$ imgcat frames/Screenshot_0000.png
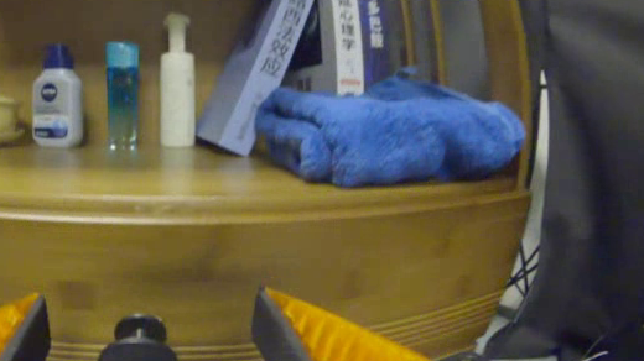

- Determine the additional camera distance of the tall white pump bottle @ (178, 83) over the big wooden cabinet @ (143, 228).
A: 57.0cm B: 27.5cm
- B: 27.5cm
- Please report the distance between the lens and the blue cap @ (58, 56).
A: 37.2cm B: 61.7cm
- A: 37.2cm
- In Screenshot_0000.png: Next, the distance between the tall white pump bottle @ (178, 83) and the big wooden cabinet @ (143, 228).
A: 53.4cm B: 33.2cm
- B: 33.2cm
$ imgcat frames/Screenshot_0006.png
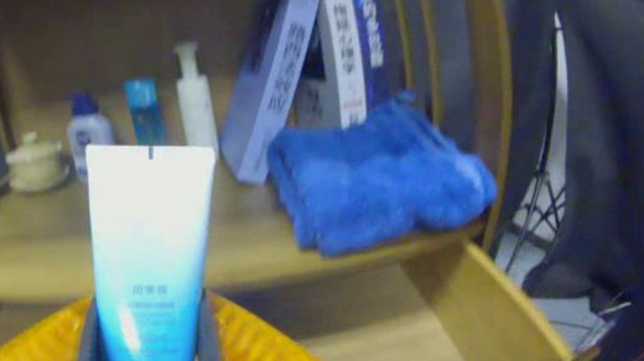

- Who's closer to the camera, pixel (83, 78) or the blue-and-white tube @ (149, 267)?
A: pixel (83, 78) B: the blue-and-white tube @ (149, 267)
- B: the blue-and-white tube @ (149, 267)
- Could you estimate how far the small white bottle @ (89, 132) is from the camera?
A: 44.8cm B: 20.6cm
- A: 44.8cm
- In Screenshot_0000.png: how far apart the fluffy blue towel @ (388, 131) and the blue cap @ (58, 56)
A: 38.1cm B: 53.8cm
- A: 38.1cm
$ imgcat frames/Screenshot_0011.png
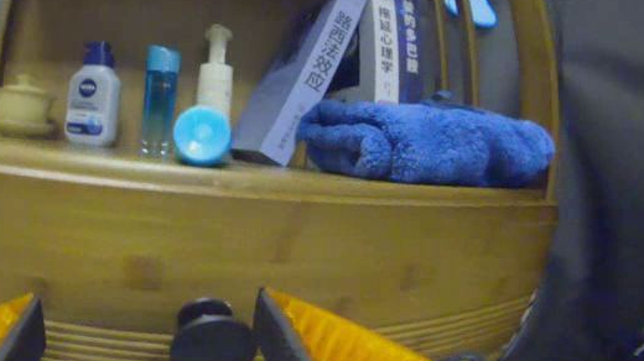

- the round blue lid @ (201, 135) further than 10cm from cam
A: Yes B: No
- A: Yes
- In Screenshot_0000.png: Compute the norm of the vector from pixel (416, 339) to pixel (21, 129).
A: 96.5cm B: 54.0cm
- B: 54.0cm
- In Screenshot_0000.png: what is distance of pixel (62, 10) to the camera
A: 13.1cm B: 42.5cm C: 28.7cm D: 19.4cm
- B: 42.5cm
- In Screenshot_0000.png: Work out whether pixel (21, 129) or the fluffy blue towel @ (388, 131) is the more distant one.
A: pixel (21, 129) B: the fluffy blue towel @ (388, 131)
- A: pixel (21, 129)
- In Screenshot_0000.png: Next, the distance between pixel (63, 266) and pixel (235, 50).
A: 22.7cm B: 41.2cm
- B: 41.2cm
